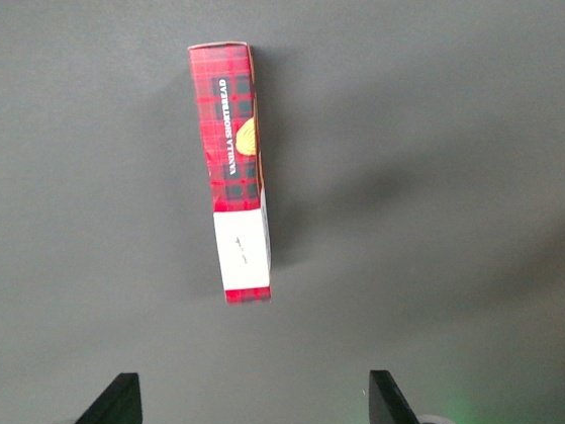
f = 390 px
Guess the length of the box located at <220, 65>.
0.209m
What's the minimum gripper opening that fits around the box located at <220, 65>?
0.041m
